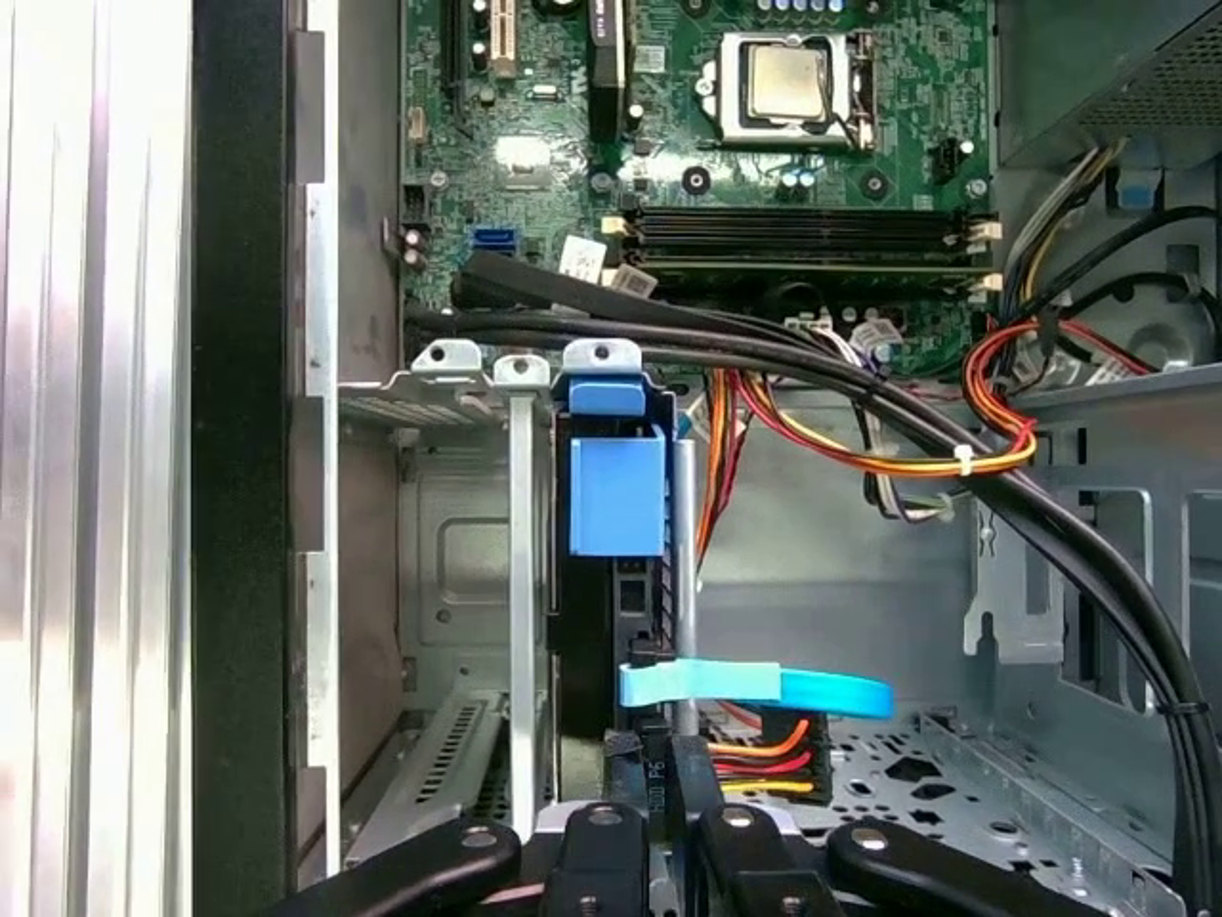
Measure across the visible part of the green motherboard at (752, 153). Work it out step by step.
True span ≈ 24.6 cm
Edge pixels: (401, 153), (988, 153)
Span in the image = 988 - 401 = 587 px
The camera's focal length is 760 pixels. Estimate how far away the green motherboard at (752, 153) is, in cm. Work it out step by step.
Distance = focal length × true span / span in the image = 760 × 24.6 / 587 = 31.9 cm
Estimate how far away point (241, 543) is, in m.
0.148
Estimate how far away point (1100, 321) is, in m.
0.328
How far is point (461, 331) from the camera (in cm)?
26.2
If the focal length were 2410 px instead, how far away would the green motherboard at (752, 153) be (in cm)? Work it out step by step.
Distance = focal length × true span / span in the image = 2410 × 24.6 / 587 = 101.0 cm
